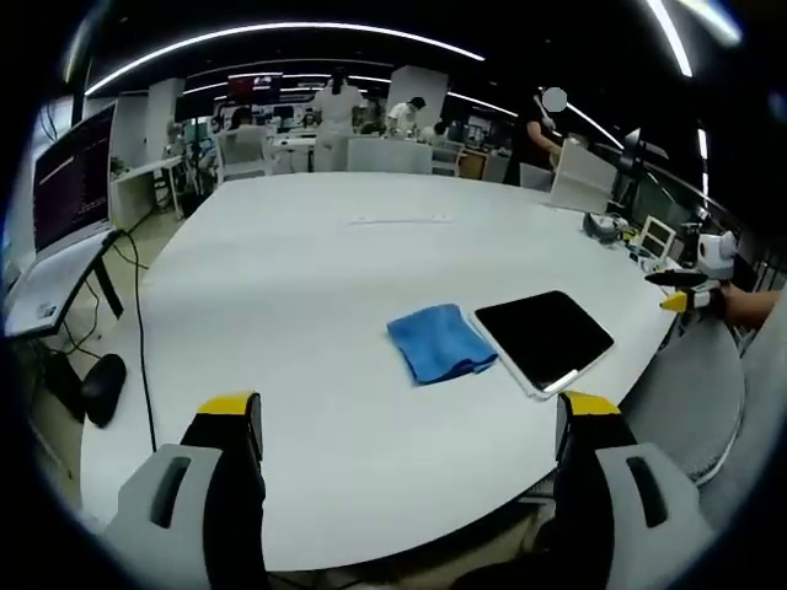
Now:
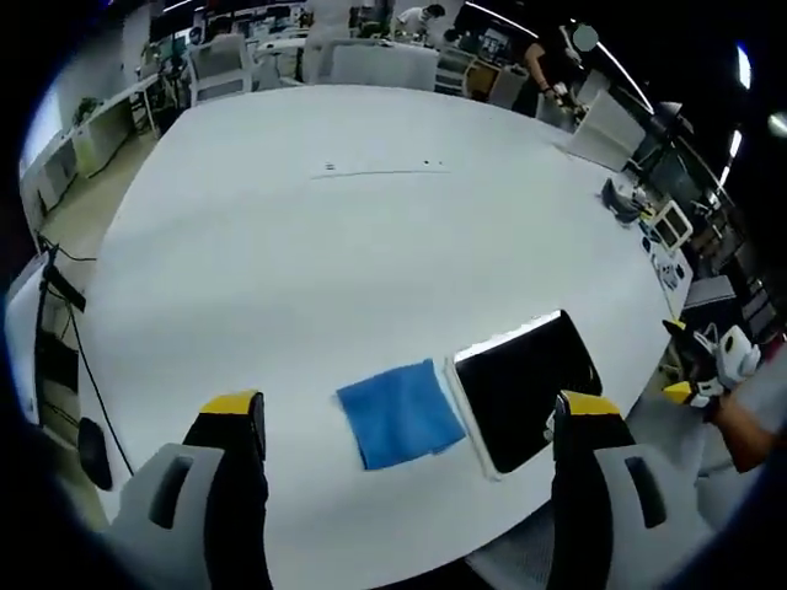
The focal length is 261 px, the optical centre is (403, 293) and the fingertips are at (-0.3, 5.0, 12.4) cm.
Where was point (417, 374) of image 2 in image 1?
[448, 311]
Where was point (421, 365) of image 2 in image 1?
[449, 306]
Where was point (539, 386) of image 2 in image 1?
[555, 332]
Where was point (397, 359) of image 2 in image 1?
[432, 308]
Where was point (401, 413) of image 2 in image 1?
[441, 338]
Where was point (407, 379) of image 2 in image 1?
[442, 317]
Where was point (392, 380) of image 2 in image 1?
[429, 314]
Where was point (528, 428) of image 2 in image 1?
[553, 358]
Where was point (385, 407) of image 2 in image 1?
[427, 332]
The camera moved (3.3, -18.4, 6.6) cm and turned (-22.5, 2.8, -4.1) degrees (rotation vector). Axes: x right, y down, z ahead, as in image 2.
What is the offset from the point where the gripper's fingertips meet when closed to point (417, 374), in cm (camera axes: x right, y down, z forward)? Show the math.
Same point in image 1: (448, 311)
Lens distortion: small
With the camera's turn undone = (448, 311) rotated by (22.5, -2.8, 4.1) degrees = (439, 209)
Parallax in y = 209 - 374 = -165 px
Pixels from centre = 209 - 293 = -84 px
Depth = (focal length · move down - pixels from centre · move ahead) / parallax = (261 · (-18.4) - (-84) · 6.6) / (-165) = (-4802.4 - (-554.4)) / (-165) = -4248 / (-165) = 25.7 cm
Right of the camera ≈ 1.4 cm
Down from the camera ≈ 8.3 cm
From the fingertips = (right, down, depth) - fingertips = (1.4, 8.3, 25.7) - (-0.3, 5.0, 12.4) = (1.7, 3.3, 13.3) cm
Between the fingers? no
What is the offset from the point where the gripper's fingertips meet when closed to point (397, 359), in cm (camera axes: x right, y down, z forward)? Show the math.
Same point in image 1: (432, 308)
Lens distortion: small
With the camera's turn undone = (432, 308) rotated by (22.5, -2.8, 4.1) degrees = (423, 204)
Parallax in y = 204 - 359 = -155 px
Pixels from centre = 204 - 293 = -89 px
Depth = (focal length · move down - pixels from centre · move ahead) / parallax = (261 · (-18.4) - (-89) · 6.6) / (-155) = (-4802.4 - (-587.4)) / (-155) = -4215 / (-155) = 27.2 cm
Right of the camera = (x - centre x) · depth / focal length = (397 - 403) · 27.2 / 261 = -0.6 cm
Down from the camera = (y - centre y) · depth / focal length = (359 - 293) · 27.2 / 261 = 6.9 cm
From the fingertips = (right, down, depth) - fingertips = (-0.6, 6.9, 27.2) - (-0.3, 5.0, 12.4) = (-0.3, 1.9, 14.8) cm
Between the fingers? no
